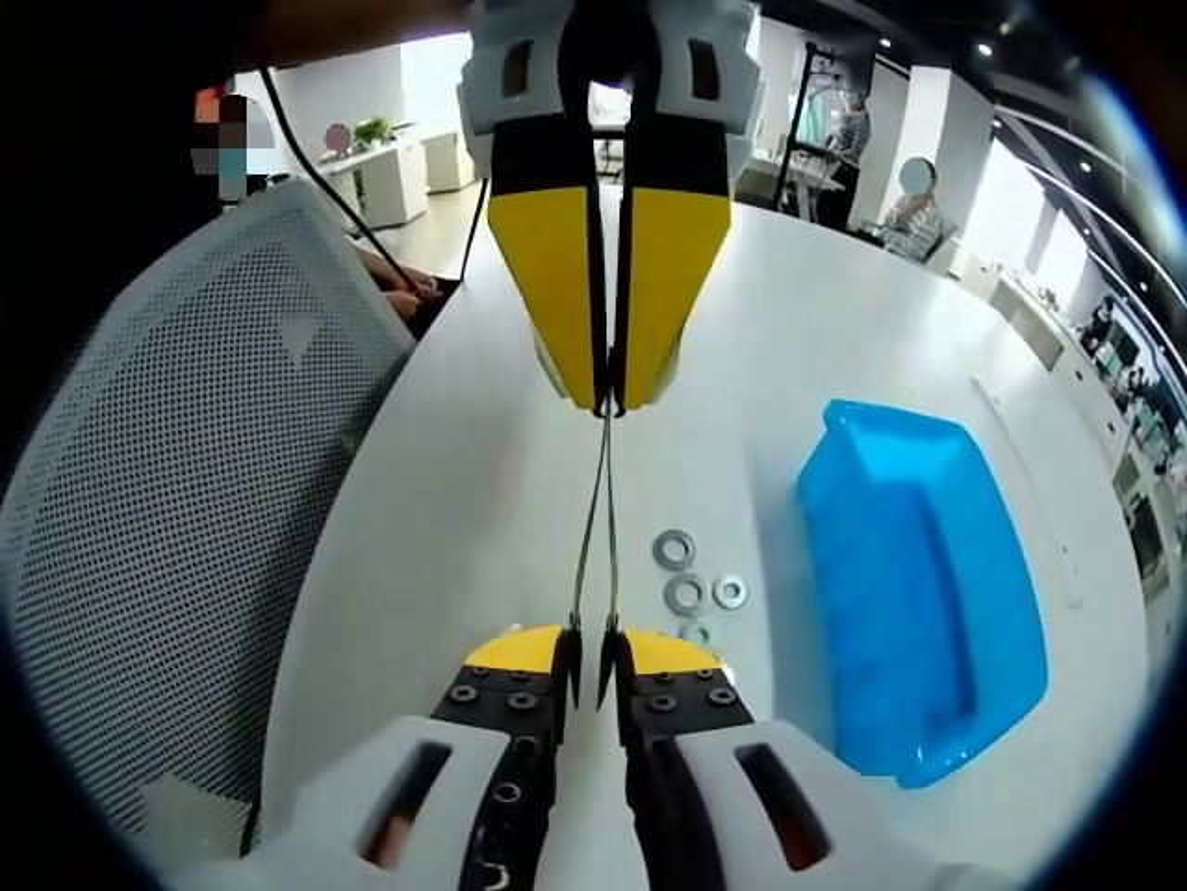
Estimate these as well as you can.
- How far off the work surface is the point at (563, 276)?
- 12.1 centimetres
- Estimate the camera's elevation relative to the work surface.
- 15.4 centimetres
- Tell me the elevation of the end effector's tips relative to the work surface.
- 1.8 centimetres
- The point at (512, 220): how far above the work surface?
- 13.1 centimetres
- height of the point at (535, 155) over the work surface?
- 14.3 centimetres
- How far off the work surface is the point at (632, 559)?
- 0.0 centimetres
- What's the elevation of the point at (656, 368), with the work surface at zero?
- 10.7 centimetres
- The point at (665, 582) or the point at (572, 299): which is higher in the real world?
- The point at (572, 299)
